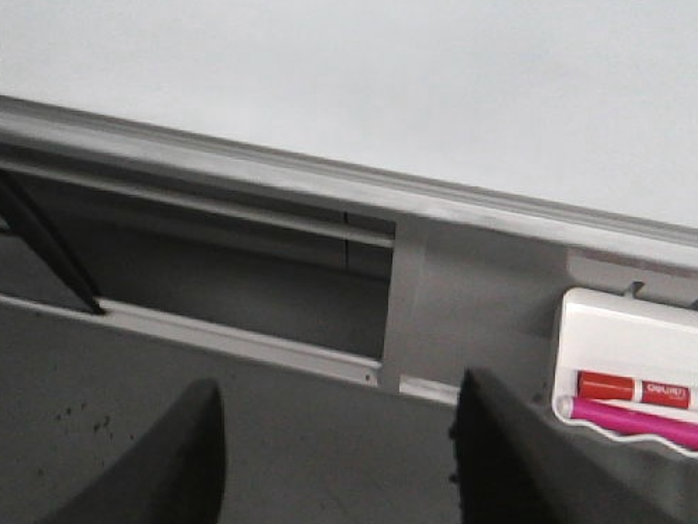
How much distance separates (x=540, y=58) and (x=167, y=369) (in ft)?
3.192

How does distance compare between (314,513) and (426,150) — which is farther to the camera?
(314,513)

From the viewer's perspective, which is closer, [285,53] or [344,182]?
[285,53]

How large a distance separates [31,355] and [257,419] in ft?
1.299

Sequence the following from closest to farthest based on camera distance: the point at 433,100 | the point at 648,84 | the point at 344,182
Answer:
the point at 648,84
the point at 433,100
the point at 344,182

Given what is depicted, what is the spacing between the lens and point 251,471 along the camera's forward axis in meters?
1.058

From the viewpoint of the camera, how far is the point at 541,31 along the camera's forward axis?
26.3 cm

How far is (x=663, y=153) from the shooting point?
0.925 ft

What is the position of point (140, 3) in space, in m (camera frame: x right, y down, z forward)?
(-0.090, -0.112, 0.294)

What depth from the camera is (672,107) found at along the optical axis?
0.884 ft

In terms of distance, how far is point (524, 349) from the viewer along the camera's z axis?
0.541 metres

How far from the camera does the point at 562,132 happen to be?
0.937 ft

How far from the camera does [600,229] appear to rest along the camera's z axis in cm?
30.8

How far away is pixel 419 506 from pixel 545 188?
82.5 centimetres

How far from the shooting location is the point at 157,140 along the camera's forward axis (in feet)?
1.084

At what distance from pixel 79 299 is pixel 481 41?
52.4 centimetres

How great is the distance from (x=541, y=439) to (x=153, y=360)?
3.648ft

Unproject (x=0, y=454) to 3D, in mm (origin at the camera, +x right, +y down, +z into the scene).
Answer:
(-540, 298, 1081)

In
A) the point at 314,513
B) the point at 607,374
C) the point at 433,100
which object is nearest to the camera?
the point at 433,100

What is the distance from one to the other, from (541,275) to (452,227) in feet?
0.411

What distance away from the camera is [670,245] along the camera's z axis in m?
0.305

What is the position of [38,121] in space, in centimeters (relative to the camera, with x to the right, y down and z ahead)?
(-15.3, -7.0, 33.8)

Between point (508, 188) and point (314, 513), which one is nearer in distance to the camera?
point (508, 188)
